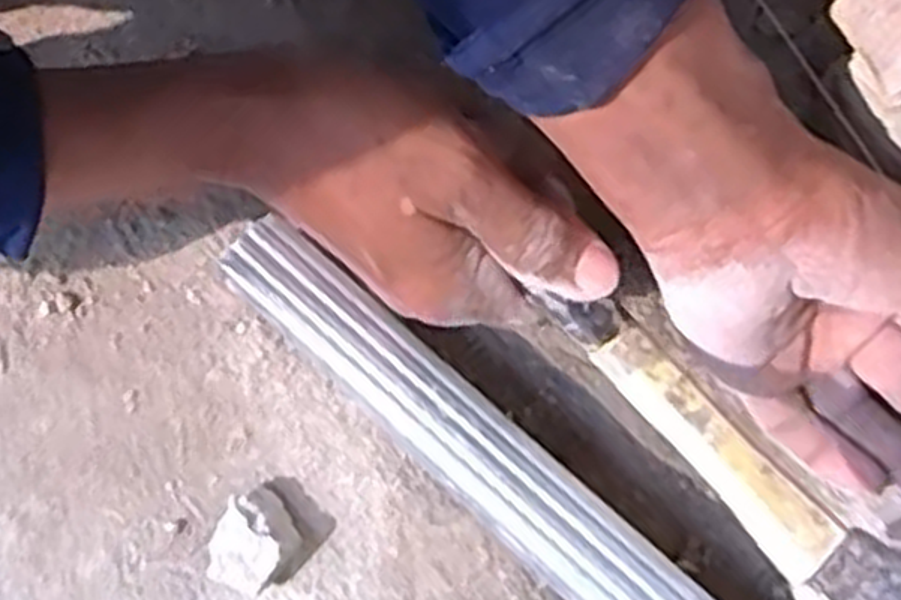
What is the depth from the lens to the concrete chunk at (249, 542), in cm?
40.5
